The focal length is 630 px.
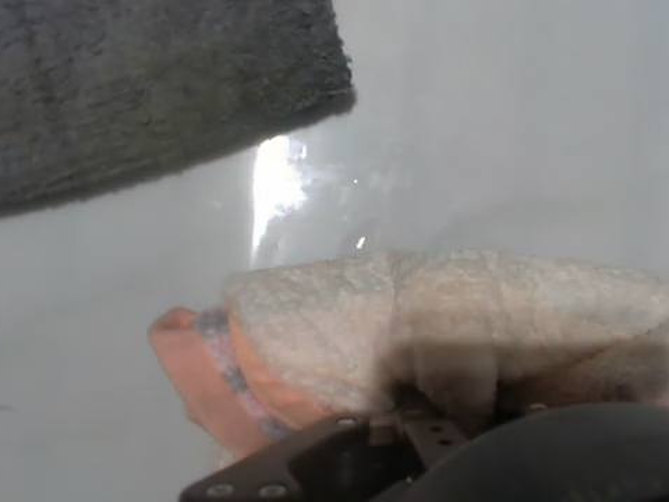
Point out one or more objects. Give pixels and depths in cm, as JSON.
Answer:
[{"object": "cloth", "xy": [449, 342], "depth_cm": 15.0}]

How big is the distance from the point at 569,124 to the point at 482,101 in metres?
0.04

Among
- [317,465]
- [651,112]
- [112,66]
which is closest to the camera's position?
[317,465]

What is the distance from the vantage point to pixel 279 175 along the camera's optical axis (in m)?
0.25

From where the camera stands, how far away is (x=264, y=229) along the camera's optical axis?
0.824ft

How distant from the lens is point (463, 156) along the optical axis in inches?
9.85

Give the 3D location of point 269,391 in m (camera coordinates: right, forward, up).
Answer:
(-0.016, 0.158, -0.035)

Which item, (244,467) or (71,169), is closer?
(244,467)

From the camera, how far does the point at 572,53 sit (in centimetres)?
24.9

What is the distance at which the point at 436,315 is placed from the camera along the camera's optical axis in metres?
0.15

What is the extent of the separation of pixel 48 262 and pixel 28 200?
0.085ft

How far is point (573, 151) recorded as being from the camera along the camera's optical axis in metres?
0.25

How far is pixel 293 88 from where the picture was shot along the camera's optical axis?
22.5cm

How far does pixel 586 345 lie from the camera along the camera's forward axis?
150mm

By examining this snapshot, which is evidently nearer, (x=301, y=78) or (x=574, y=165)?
(x=301, y=78)

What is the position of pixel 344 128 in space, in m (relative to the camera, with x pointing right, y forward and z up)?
(0.004, 0.251, 0.049)

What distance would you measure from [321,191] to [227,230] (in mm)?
40

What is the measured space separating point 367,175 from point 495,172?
0.167 ft
